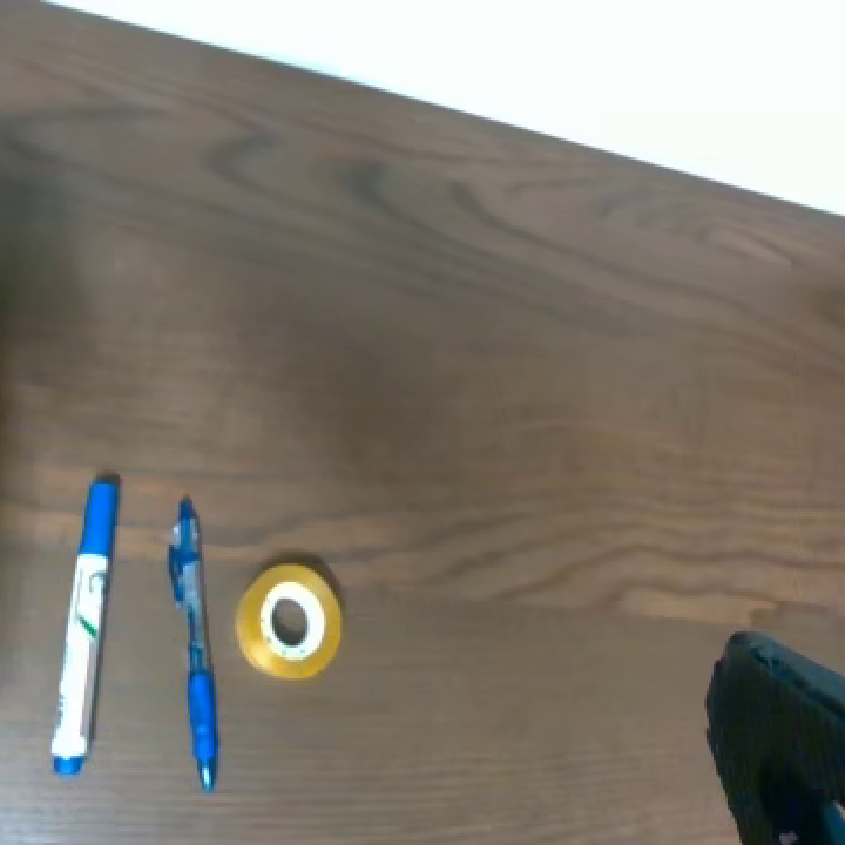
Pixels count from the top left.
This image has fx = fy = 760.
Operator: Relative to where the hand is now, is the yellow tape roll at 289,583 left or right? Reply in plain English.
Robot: To grasp the yellow tape roll at 289,583, the jaws have to slide left.
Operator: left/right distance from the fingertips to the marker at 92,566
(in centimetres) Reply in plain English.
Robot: The sideways correction needed to align the end effector with the marker at 92,566 is 12.3 cm to the left.
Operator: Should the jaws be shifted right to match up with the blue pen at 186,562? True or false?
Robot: False.
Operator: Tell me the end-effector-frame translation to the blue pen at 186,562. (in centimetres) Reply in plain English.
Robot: The hand-frame displacement from the fingertips to the blue pen at 186,562 is 8.0 cm to the left, 16.6 cm down and 26.4 cm forward.
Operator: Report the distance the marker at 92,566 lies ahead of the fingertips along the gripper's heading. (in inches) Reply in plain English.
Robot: The forward distance from the fingertips along the gripper's pointing direction to the marker at 92,566 is 9.6 in.
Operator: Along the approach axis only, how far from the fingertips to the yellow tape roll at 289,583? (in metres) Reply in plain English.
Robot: Looking down the gripper's axis, the fingertips are behind the yellow tape roll at 289,583 by 0.259 m.
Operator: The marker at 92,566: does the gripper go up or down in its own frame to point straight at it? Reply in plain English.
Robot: For pointing at the marker at 92,566, the required vertical shift in the tool frame is down.
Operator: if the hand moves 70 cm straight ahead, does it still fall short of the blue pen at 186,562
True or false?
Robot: False.
